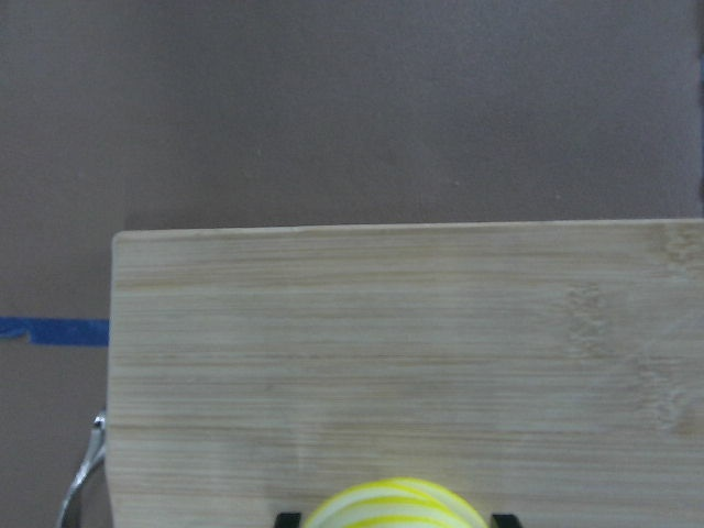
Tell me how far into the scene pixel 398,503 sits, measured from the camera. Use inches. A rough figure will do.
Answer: 6
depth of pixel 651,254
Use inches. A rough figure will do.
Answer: 6
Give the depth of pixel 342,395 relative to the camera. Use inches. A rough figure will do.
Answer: 7
